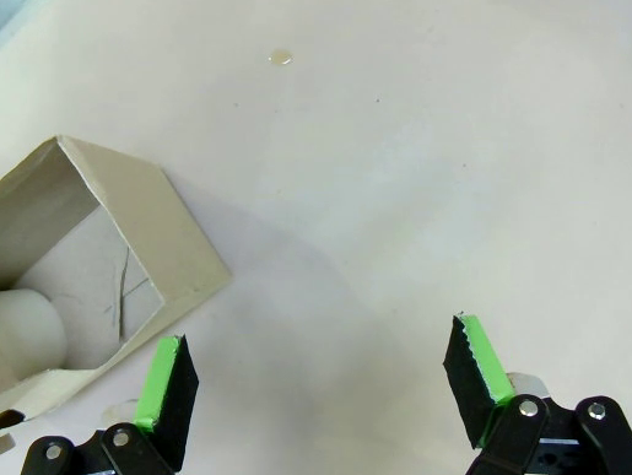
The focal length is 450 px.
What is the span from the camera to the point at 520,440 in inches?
3.07

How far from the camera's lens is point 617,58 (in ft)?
0.727

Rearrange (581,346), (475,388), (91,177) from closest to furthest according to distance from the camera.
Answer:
(475,388)
(91,177)
(581,346)

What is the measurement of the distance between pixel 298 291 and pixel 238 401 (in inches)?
2.93

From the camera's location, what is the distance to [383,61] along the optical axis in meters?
0.238

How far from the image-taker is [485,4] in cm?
23.2

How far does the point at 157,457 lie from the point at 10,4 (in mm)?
1919

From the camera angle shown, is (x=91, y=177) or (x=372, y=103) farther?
(x=372, y=103)

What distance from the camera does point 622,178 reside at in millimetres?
221

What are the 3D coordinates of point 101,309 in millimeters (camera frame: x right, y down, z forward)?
(-133, 46, 253)

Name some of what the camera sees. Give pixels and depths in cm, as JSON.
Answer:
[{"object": "carrier", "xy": [50, 282], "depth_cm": 25.7}]

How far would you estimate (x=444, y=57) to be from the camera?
23.4 cm

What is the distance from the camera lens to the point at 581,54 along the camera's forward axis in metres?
0.225

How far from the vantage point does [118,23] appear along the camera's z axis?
0.840 feet

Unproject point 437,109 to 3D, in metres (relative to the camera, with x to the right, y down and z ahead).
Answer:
(0.068, -0.070, 0.234)

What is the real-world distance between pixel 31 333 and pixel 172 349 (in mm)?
157

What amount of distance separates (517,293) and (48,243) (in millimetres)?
282

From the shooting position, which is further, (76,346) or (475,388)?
(76,346)
